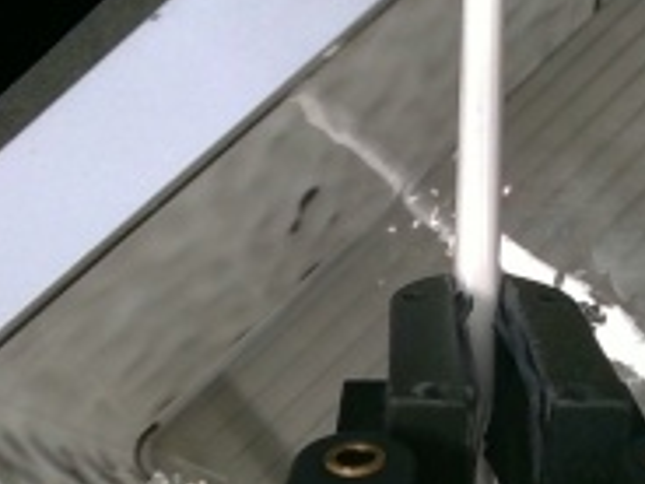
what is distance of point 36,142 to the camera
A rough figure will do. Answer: 32 cm
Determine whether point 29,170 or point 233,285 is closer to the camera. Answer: point 233,285
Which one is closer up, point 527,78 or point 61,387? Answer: point 61,387
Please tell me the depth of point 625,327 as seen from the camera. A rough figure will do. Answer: 21 cm
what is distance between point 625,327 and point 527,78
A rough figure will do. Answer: 9 cm
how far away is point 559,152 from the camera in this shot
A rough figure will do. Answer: 24 cm
